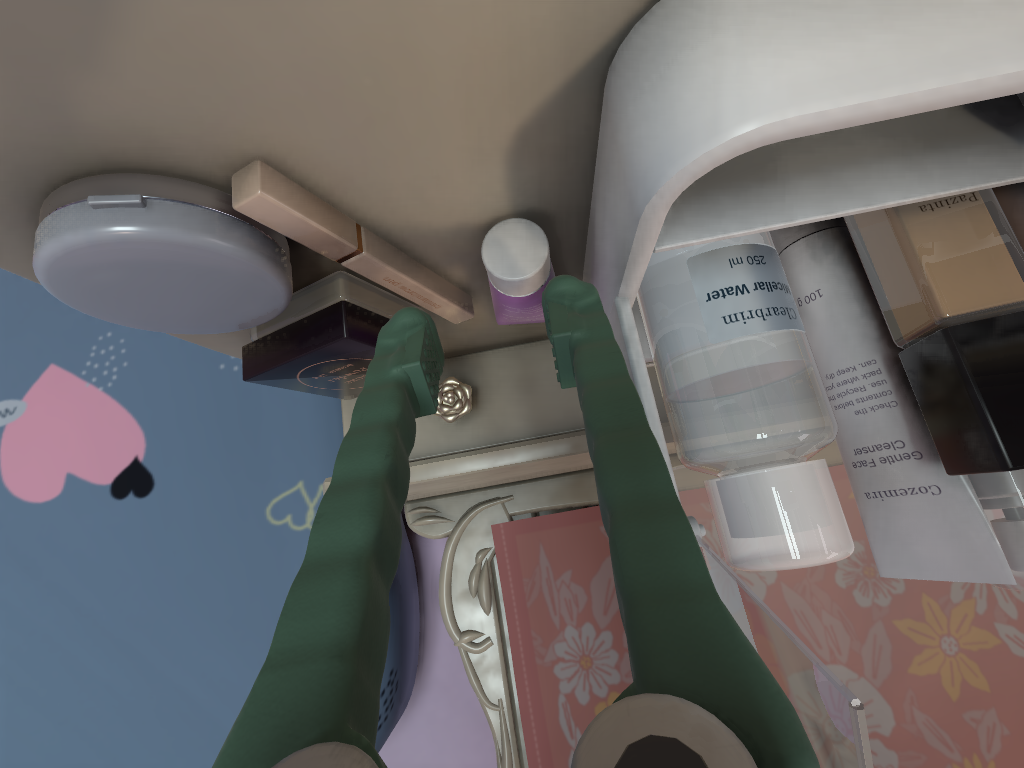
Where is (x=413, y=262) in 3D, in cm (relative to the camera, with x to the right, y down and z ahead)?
(-4.4, -5.4, 22.0)

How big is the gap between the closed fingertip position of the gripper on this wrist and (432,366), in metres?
0.029

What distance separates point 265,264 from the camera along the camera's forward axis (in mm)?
170

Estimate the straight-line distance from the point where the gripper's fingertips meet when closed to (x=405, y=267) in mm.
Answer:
64

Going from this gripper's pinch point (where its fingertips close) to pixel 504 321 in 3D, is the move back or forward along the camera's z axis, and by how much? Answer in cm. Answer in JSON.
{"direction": "forward", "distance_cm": 11.7}

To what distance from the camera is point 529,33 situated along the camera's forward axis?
12.9cm

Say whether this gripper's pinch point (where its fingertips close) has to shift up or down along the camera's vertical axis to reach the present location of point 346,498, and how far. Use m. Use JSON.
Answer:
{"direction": "down", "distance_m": 0.041}

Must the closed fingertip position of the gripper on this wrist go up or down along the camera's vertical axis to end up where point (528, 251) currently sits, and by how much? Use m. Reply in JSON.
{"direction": "up", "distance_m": 0.034}

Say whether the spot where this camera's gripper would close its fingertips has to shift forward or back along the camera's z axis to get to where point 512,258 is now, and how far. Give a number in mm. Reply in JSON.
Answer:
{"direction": "forward", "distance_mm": 27}

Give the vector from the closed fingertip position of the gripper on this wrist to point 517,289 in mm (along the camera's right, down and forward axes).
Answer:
(9, -20, 34)

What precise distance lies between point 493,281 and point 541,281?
0.067 feet

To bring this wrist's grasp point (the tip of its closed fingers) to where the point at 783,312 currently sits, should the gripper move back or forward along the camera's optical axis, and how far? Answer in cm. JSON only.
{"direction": "forward", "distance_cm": 1.9}

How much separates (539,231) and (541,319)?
86 mm

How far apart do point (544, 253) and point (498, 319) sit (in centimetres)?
9.1

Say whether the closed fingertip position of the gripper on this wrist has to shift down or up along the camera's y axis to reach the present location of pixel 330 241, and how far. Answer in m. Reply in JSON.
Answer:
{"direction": "up", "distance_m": 0.032}

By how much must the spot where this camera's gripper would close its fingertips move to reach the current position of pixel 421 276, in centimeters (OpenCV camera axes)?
(-3.4, -2.9, 5.1)

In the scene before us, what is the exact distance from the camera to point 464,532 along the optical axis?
0.419 m

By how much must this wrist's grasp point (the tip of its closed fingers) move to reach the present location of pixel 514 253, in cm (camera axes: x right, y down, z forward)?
(0.8, -3.3, 2.7)

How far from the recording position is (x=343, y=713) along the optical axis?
0.061 metres

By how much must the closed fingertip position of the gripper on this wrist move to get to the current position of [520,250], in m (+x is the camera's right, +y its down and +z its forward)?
(0.011, -0.034, 0.027)
